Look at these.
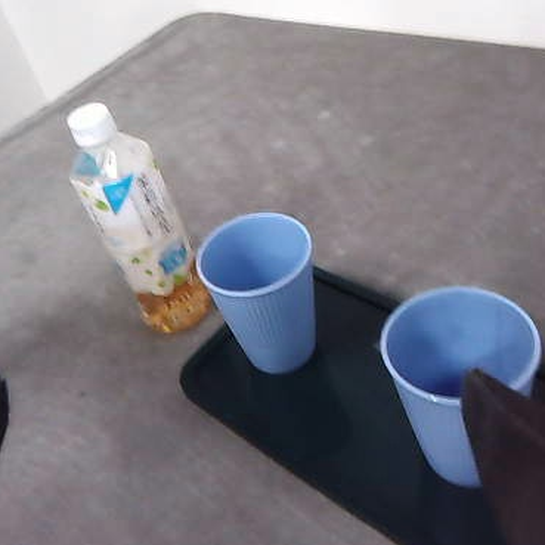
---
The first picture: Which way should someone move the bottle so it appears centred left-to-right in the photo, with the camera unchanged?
Right

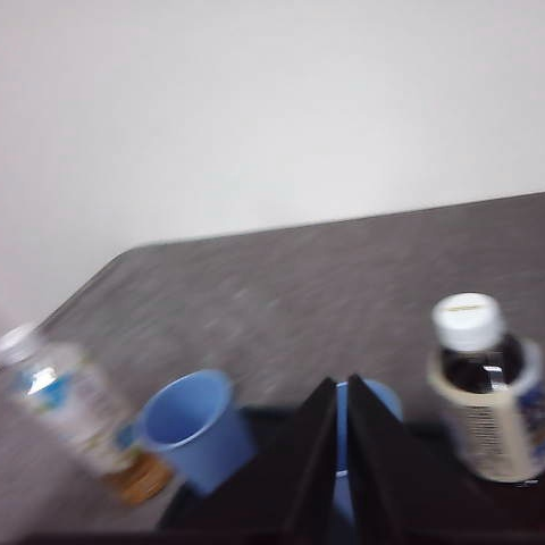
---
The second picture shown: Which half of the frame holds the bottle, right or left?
Left

